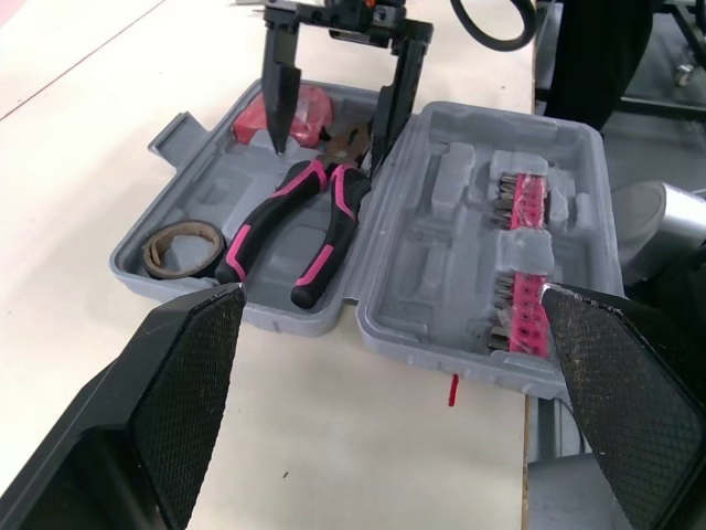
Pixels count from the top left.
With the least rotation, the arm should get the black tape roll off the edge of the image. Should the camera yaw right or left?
Right
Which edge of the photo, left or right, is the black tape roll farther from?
Right
